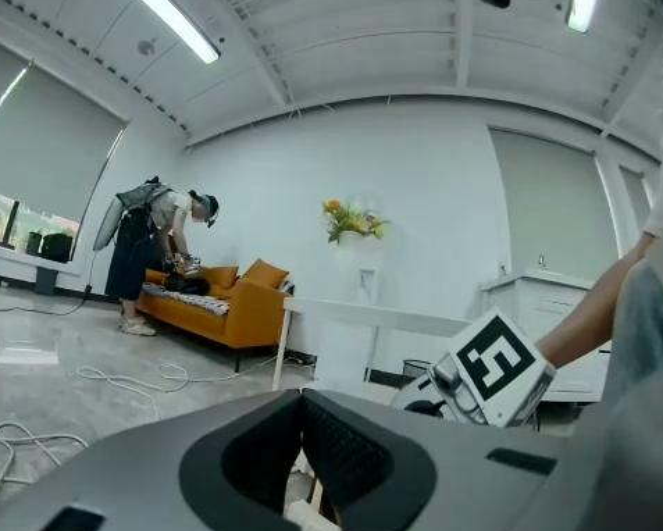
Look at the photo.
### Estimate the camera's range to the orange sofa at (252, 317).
116.0 cm

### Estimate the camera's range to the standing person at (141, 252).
118.0 cm

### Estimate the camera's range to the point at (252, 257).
194.6 cm

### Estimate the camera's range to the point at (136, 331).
111.0 cm

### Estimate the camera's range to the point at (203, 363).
103.1 cm

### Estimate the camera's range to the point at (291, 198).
200.3 cm

